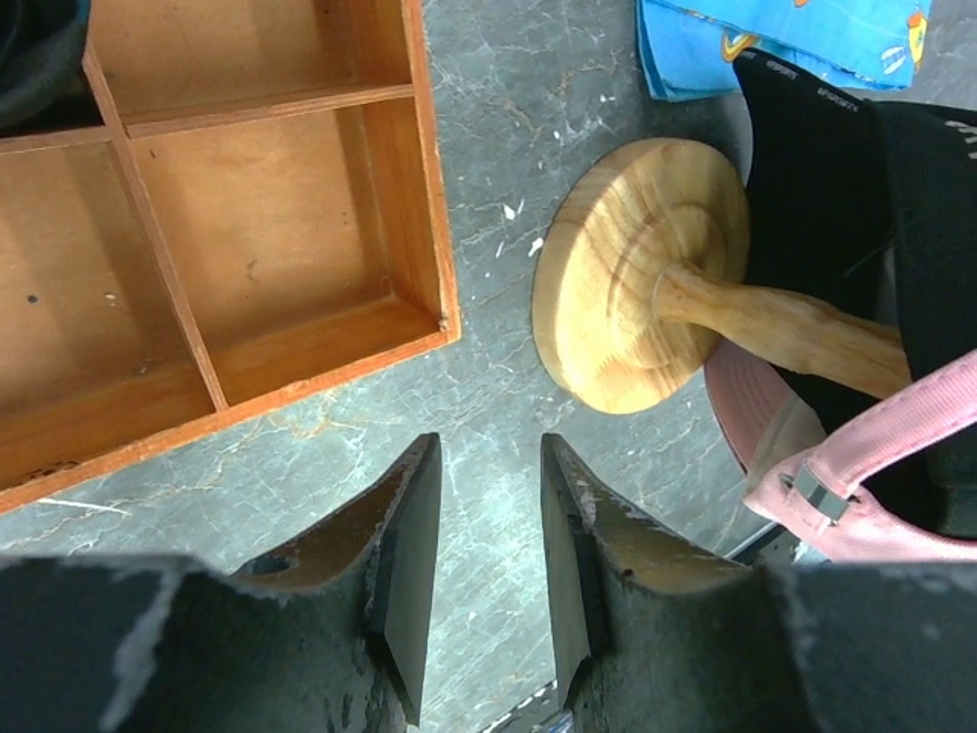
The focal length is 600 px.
To move the black hat at x=809, y=200 farther from the frame's centre, would a left or right pan of the camera help?
left

A puck slides from the black hat at x=809, y=200 horizontally toward the left border of the image. Will it go over the image's central vertical line?
yes

